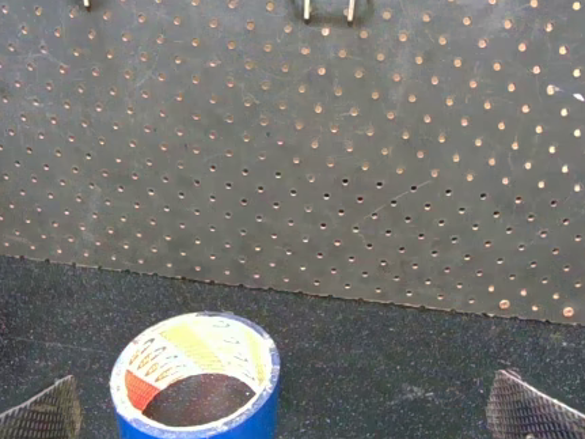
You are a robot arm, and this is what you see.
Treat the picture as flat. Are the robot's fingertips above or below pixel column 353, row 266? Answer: below
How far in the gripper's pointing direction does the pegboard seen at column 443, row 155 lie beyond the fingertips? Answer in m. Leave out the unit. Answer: 0.238
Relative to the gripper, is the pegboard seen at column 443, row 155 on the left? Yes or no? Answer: no
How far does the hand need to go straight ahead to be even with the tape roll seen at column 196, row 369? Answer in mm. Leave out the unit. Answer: 149
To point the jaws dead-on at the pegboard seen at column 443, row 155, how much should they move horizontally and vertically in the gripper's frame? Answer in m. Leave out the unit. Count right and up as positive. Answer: [0.108, -0.021]
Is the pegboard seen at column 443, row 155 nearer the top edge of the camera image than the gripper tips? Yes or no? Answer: yes
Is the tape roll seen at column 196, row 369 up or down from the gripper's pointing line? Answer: down
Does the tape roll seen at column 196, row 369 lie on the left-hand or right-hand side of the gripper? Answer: left
